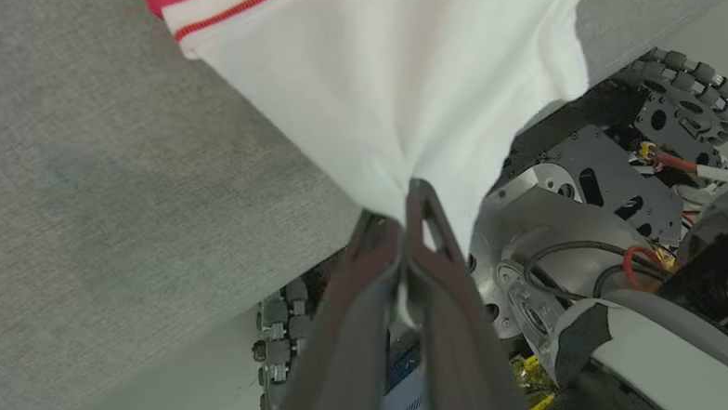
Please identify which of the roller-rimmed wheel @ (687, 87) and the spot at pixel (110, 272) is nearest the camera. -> spot at pixel (110, 272)
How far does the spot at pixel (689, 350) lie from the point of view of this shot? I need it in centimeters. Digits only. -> 21.9
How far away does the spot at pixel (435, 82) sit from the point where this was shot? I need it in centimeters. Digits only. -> 12.5
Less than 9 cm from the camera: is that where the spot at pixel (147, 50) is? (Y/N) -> N
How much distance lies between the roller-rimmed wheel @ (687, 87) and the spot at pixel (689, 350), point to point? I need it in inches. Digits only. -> 17.1
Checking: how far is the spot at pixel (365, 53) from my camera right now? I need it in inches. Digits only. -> 5.4
